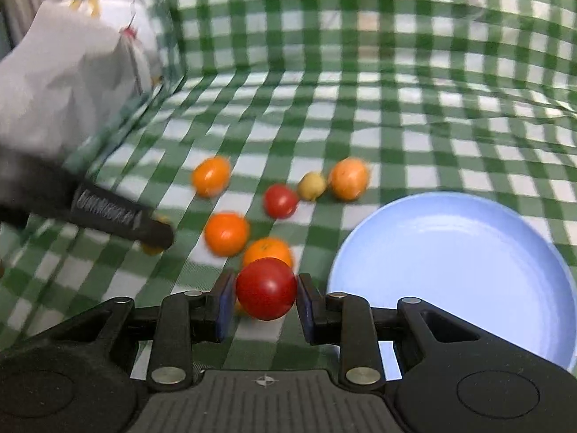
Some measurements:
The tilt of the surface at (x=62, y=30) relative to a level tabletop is 37 deg.
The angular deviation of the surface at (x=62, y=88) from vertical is 15 deg.
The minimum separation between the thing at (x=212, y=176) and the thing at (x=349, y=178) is 9.8 centimetres.
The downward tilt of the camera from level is 47 deg.
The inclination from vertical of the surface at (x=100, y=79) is 6 deg.
